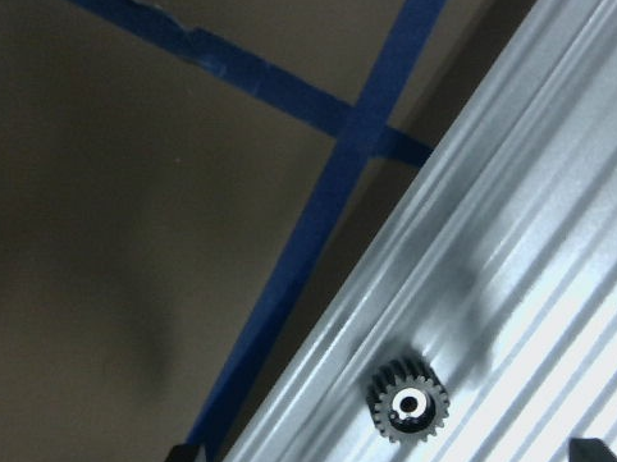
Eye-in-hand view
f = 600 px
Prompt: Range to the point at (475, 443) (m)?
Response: Roughly 0.171 m.

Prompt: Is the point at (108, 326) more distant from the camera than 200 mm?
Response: No.

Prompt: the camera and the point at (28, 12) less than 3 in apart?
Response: No.

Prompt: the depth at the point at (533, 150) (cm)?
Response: Roughly 16.1 cm.

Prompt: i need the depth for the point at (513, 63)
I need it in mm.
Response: Roughly 158 mm.

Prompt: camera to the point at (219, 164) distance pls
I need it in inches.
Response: Roughly 6.5 in.

